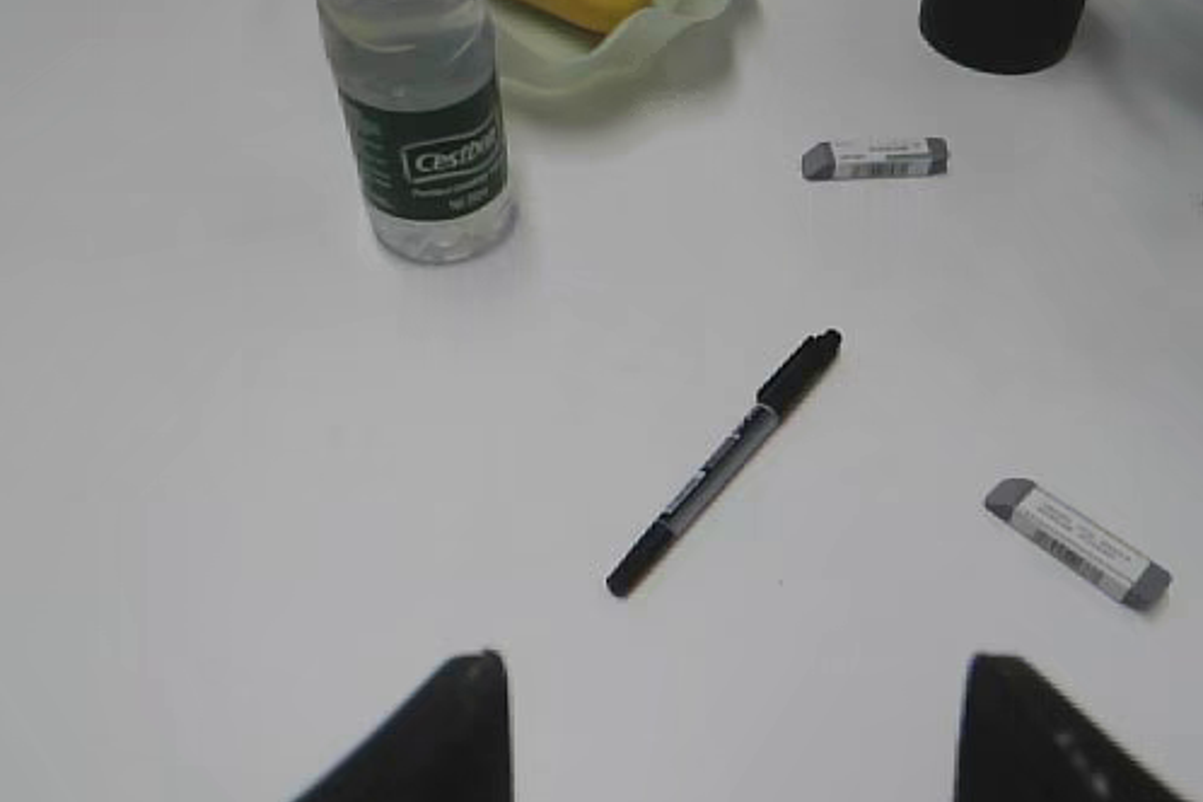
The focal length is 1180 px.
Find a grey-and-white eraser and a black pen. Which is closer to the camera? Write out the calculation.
Grey-and-white eraser: pixel (1078, 542), depth ~ 40.6 cm
Black pen: pixel (810, 361), depth ~ 45.1 cm
Depths: 40.6 < 45.1
Closer to the camera: grey-and-white eraser
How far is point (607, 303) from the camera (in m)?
0.475
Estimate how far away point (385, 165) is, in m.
0.443
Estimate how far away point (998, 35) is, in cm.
56.9
